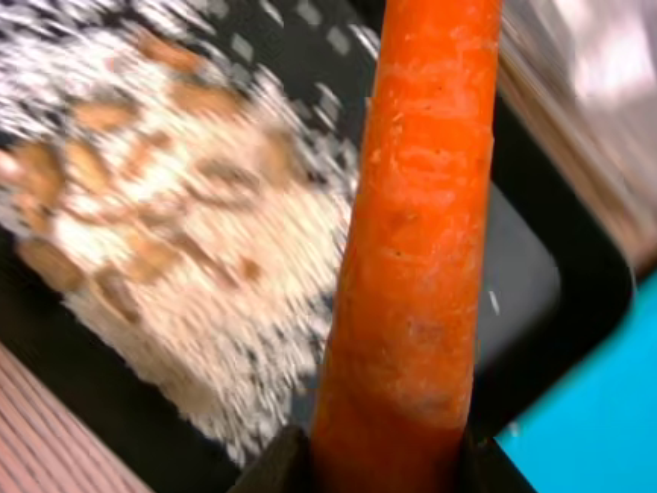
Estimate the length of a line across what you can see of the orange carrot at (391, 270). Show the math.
Physical span ≈ 2.5 cm
Endpoints: (344, 264), (480, 283)
Span in the image = √((480 - 344)² + (283 - 264)²) = 137 px
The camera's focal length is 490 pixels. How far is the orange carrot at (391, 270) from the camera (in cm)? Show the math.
Distance = focal length · physical span / span in the image = 490 · 2.5 / 137 = 8.9 cm
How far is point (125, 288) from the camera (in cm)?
20.5
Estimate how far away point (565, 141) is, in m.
0.214
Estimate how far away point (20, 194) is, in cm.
19.9
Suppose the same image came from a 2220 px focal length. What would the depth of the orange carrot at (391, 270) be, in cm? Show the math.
Distance = focal length · physical span / span in the image = 2220 · 2.5 / 137 = 40.5 cm
